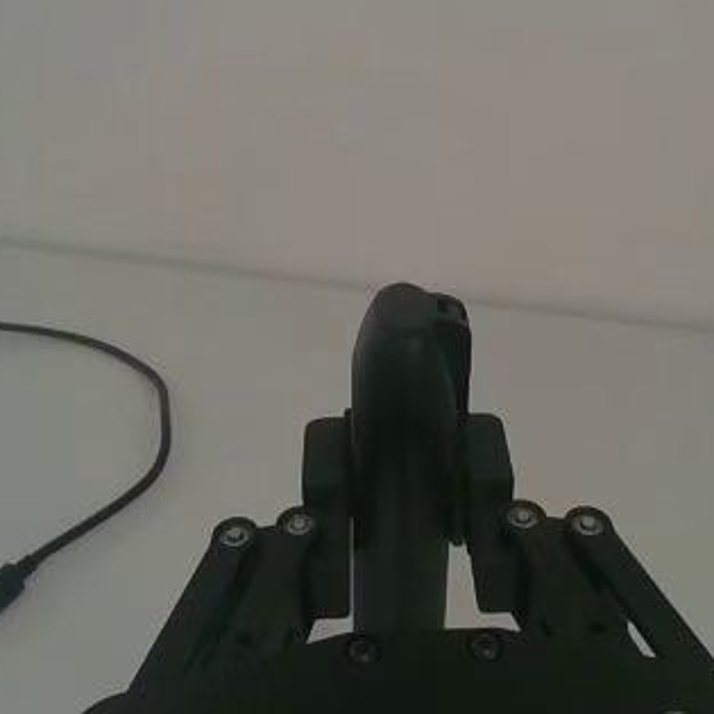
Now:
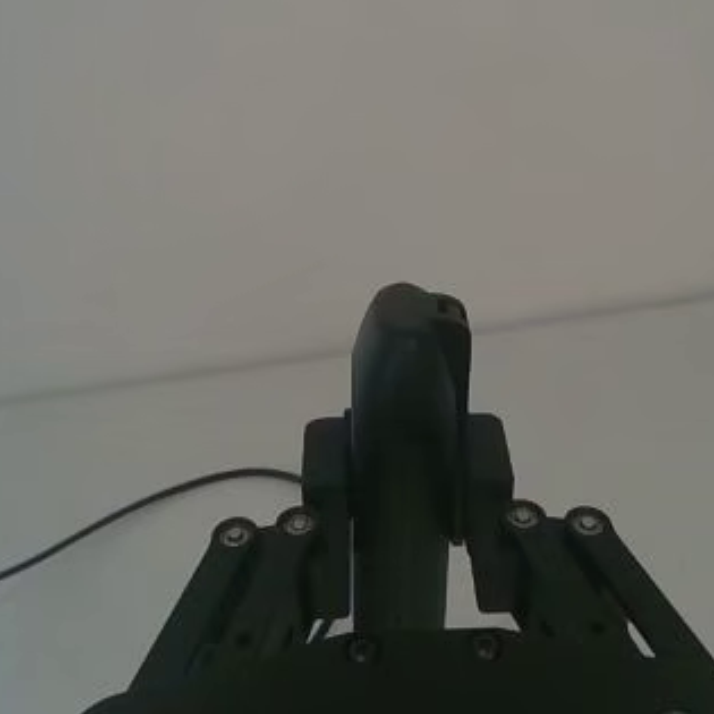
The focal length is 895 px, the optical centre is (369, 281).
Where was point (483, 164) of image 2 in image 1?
[431, 111]
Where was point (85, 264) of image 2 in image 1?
out of view
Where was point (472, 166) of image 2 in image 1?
[419, 110]
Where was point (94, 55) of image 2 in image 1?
out of view
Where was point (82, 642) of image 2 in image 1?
out of view
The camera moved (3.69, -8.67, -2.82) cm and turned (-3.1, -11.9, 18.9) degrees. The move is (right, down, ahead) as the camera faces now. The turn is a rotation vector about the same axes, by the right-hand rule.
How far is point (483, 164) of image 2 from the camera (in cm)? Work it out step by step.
Same point in image 1: (431, 111)
Lens distortion: small
Corrected for the turn = (431, 111) rotated by (3.1, 11.9, -18.9) degrees = (551, 12)
Disparity in y = 12 - 164 = -152 px
Pixels from centre = 12 - 281 = -269 px
Depth = (focal length * move down - pixels from centre * move ahead) / disparity = (895 * (-8.67) - (-269) * (-2.82)) / (-152) = (-7759.65 - 758.58) / (-152) = -8518.23 / (-152) = 56.0 cm
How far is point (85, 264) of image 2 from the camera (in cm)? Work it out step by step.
Same point in image 1: out of view, so can't triangulate
Depth by eye: about 69.1 cm
